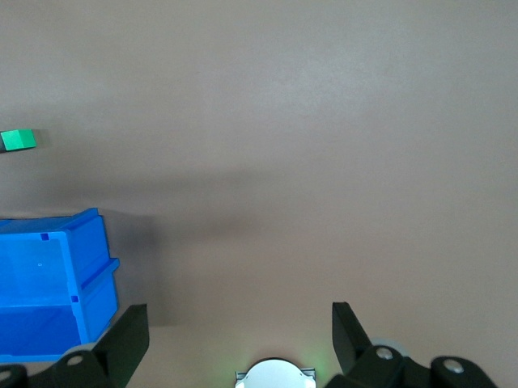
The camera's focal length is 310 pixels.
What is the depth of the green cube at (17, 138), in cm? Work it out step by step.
Real span: about 3.7 cm
Edge pixels: (16, 129), (19, 149)
Apparent span = sqrt((19 - 16)^2 + (149 - 129)^2) = 20 px
Distance from the camera = focal length * real span / apparent span = 310 * 3.7 / 20 = 57.4 cm
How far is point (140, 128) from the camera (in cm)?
61.5
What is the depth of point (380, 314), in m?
0.690
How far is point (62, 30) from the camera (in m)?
0.576
